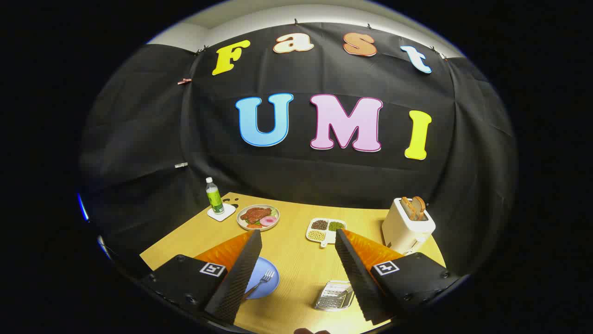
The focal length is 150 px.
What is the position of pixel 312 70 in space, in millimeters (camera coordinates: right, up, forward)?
(65, 614, 620)

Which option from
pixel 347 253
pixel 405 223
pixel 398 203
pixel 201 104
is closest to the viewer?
pixel 347 253

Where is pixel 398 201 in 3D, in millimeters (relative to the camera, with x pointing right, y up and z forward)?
(362, -120, 468)

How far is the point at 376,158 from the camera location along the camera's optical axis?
71.1cm

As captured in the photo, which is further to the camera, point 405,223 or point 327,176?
point 327,176

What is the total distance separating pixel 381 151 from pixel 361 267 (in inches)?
29.59

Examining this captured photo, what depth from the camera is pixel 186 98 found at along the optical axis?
2.436 ft

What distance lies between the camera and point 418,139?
62.7 cm

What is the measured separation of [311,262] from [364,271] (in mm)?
431

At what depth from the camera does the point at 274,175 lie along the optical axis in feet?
2.770

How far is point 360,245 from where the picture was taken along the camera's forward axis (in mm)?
106

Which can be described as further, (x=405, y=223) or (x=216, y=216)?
(x=216, y=216)

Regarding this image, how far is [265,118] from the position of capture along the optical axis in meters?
0.748

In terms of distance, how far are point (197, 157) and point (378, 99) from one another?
120.2 centimetres

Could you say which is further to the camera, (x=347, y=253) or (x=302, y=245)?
(x=302, y=245)

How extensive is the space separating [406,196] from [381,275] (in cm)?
91.2

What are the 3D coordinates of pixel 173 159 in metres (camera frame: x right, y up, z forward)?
(-0.889, 0.107, 0.783)

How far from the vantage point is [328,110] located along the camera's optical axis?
26.61 inches

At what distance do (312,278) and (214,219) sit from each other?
0.557 metres

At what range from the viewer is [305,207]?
78.6cm

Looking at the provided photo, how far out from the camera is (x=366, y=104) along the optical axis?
2.055 ft

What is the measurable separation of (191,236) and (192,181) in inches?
25.03

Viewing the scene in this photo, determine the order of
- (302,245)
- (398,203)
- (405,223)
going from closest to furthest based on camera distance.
(405,223) < (398,203) < (302,245)
